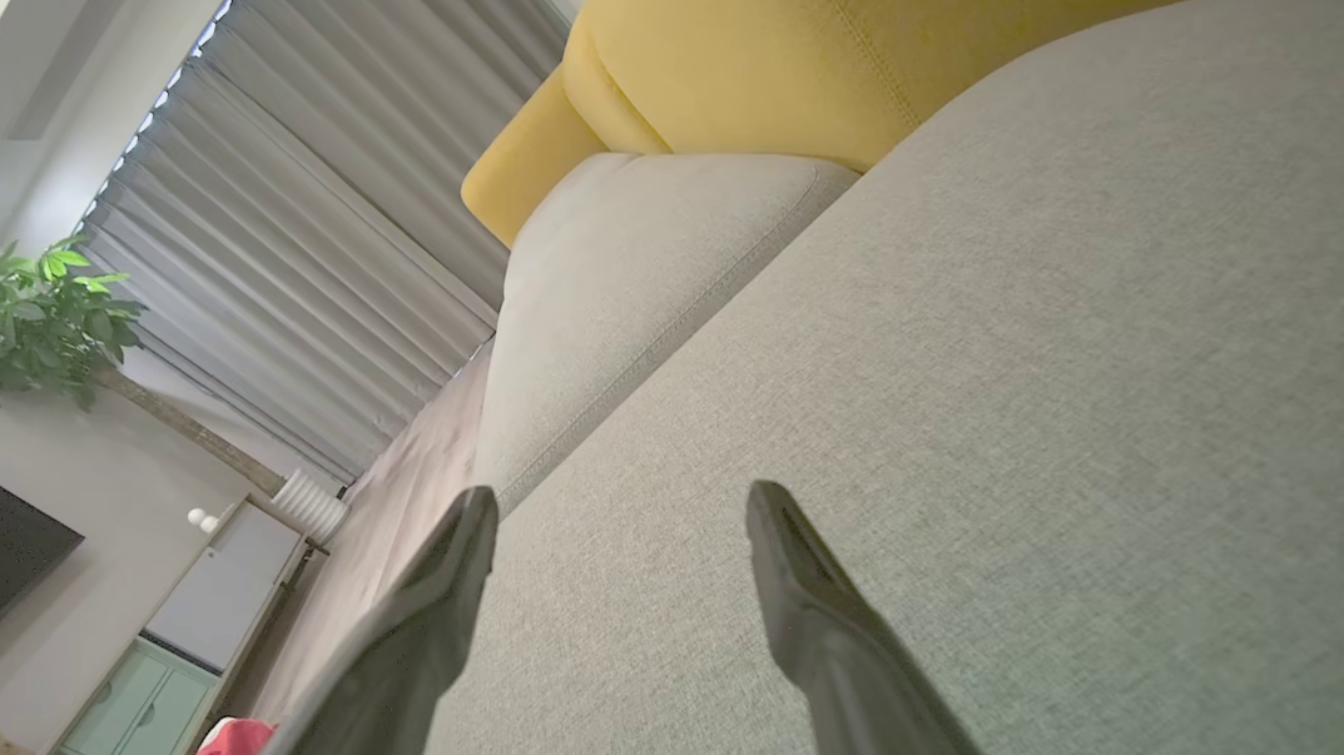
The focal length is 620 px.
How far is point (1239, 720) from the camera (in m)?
0.119
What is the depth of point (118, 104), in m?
3.054
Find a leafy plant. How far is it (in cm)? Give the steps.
Pixel: (44, 324)
Opposite edges: (43, 391), (47, 250)
Size in pixels = √((47 − 43)² + (391 − 250)²) = 141 px
Physical size ≈ 66.1 cm
Distance = focal length × physical size ÷ size in pixels = 620 × 66.1 ÷ 141 = 290.7 cm
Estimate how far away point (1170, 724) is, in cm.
12.6
